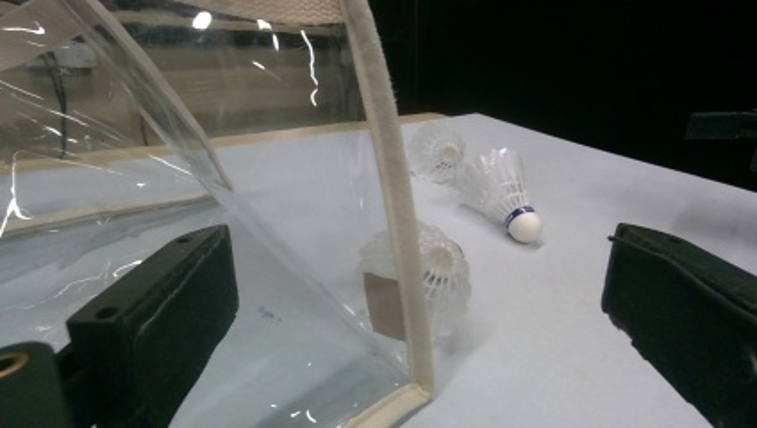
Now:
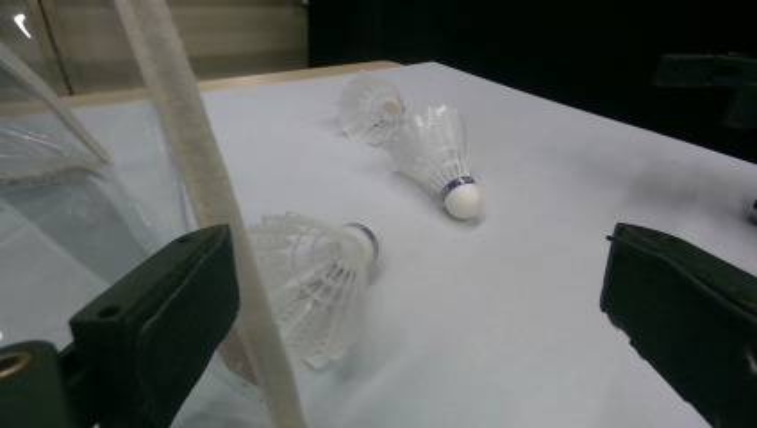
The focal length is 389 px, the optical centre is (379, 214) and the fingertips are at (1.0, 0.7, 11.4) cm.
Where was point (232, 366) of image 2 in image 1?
[380, 326]
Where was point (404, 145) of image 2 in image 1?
[472, 180]
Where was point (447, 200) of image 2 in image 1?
[511, 226]
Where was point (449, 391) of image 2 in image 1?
[534, 367]
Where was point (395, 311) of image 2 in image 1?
[480, 308]
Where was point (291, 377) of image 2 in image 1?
[429, 336]
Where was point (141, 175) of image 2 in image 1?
[261, 202]
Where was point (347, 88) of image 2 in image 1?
[415, 134]
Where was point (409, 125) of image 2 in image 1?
[476, 164]
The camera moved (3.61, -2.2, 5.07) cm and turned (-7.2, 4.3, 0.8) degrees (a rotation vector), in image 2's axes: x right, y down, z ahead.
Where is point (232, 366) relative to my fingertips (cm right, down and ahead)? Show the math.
In image 1: (380, 326)
Lens distortion: small
Without the rotation = (380, 326) rotated by (7.2, -4.3, -0.8) degrees = (352, 275)
Parallax in x = 352 − 232 = 120 px
Pixels from centre = 352 − 379 = -27 px
Depth = (focal length × move right − pixels from centre × move ahead) / parallax = (389 × 3.61 − (-27) × 5.07) / 120 = (1404.29 − (-136.89)) / 120 = 1541.18 / 120 = 12.8 cm
Right of the camera = (x − centre x) × depth / focal length = (232 − 379) × 12.8 / 389 = -4.8 cm
Down from the camera = (y − centre y) × depth / focal length = (366 − 214) × 12.8 / 389 = 5.0 cm
From the fingertips = (right, down, depth) − fingertips = (-4.8, 5.0, 12.8) − (1.0, 0.7, 11.4) = (-5.8, 4.3, 1.4) cm
Between the fingers? no
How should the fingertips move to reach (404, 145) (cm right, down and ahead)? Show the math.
In image 1: (472, 180)
Lens distortion: small
Without the rotation = (472, 180) rotated by (7.2, -4.3, -0.8) degrees = (442, 130)
Parallax in x = 442 − 404 = 38 px
Pixels from centre = 442 − 379 = 63 px
Depth = (focal length × move right − pixels from centre × move ahead) / parallax = (389 × 3.61 − 63 × 5.07) / 38 = (1404.29 − 319.41) / 38 = 1084.88 / 38 = 28.5 cm
Right of the camera = (x − centre x) × depth / focal length = (404 − 379) × 28.5 / 389 = 1.8 cm
Down from the camera = (y − centre y) × depth / focal length = (145 − 214) × 28.5 / 389 = -5.1 cm
From the fingertips = (right, down, depth) − fingertips = (1.8, -5.1, 28.5) − (1.0, 0.7, 11.4) = (0.8, -5.8, 17.1) cm
Between the fingers? no
